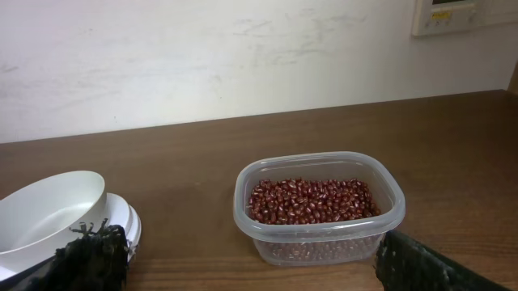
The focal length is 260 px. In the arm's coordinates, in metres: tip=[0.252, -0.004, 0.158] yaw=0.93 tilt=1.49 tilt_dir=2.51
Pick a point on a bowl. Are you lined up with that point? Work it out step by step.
Bowl: pixel (332, 242)
Going straight down, the gripper lands: below the picture
Gap right in the picture ~ 0.053 m
Gap up in the picture ~ 0.099 m
Picture right, in the arm's axes = (cos(yaw), sin(yaw)) = (cos(0.93), sin(0.93)) = (0.598, 0.802)
Picture up, in the arm's axes = (-sin(yaw), cos(yaw)) = (-0.802, 0.598)
Move = gap right * picture right + gap up * picture up = 0.053 * (0.598, 0.802) + 0.099 * (-0.802, 0.598) = (-0.048, 0.102) m
New position = tip + move = (0.252, -0.004) + (-0.048, 0.102) = (0.204, 0.098) m
Length of the move = sqrt((-0.048)**2 + 0.102**2) = 0.113 m
Lined up (within 0.02 m)? 0.113 >= 0.02, so no
